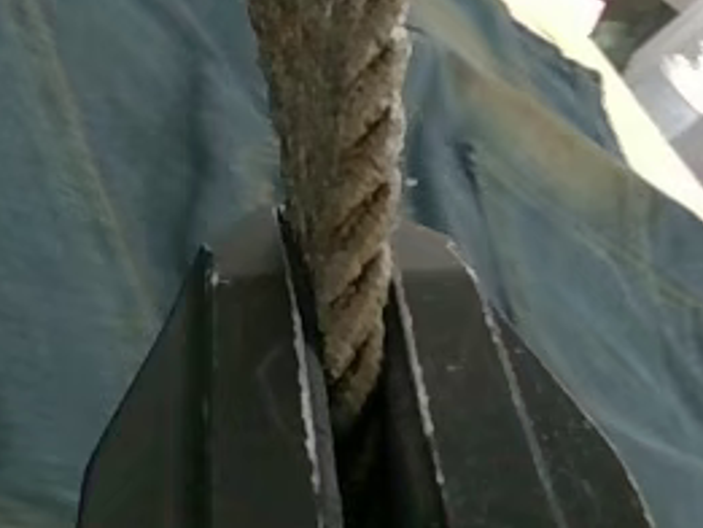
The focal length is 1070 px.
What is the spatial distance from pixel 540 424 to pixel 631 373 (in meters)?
0.301

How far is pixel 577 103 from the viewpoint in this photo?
1.844 feet

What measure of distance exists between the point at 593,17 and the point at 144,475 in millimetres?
1081

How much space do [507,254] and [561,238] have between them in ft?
0.173

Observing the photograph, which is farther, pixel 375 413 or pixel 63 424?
pixel 63 424

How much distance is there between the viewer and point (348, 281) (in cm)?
7.1

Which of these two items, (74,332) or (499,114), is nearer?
(74,332)

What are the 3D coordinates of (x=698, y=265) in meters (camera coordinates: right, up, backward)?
(0.145, 0.000, -0.467)

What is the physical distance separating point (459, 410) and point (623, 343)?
313 millimetres

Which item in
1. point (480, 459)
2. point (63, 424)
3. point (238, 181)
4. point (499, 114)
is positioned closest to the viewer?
point (480, 459)

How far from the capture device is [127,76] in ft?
0.752

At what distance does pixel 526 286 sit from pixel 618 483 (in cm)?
26.6

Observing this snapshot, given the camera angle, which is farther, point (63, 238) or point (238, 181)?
point (238, 181)

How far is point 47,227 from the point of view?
0.182 meters

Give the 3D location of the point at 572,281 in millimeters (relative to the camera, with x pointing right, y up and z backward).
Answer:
(72, -5, -364)

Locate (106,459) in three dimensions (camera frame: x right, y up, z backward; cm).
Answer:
(-1.5, -1.2, -6.6)

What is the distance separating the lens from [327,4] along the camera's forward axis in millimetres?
71

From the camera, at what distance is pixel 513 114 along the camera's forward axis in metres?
0.416

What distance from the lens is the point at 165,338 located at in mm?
72

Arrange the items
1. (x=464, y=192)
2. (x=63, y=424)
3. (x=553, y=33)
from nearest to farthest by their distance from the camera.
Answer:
(x=63, y=424) < (x=464, y=192) < (x=553, y=33)

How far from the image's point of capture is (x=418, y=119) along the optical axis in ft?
1.128

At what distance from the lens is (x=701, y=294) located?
0.452 meters
